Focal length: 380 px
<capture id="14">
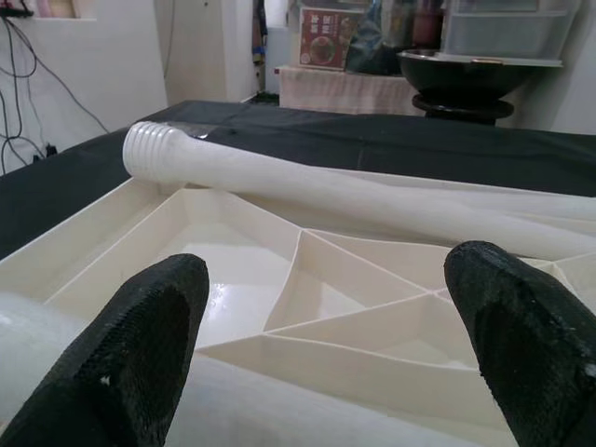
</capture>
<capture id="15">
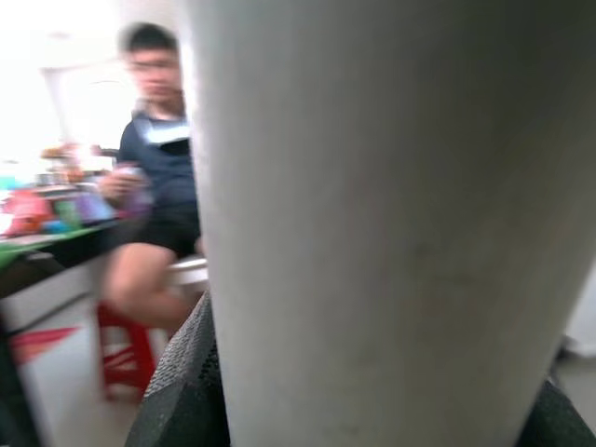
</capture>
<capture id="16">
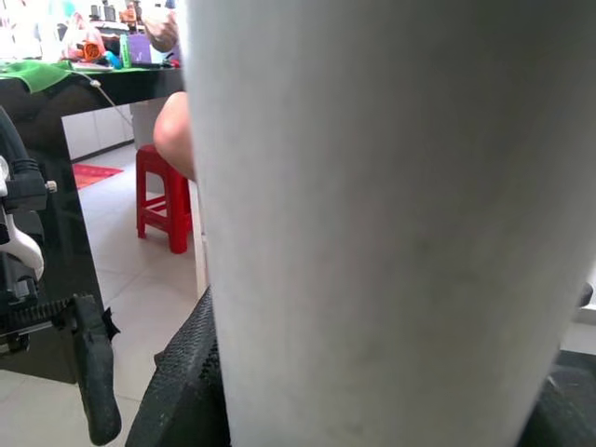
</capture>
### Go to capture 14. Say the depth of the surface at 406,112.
0.923 metres

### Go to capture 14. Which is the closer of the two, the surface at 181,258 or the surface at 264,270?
The surface at 181,258

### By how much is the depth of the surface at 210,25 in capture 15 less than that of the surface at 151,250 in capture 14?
0.234 metres

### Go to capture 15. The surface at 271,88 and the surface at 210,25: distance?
0.012 metres

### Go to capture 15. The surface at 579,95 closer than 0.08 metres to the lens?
Yes

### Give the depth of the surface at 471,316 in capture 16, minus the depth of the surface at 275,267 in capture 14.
-0.224 metres

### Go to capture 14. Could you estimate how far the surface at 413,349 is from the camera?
0.193 metres

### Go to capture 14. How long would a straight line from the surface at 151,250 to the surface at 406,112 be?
0.799 metres

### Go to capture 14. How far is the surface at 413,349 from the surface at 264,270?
0.115 metres

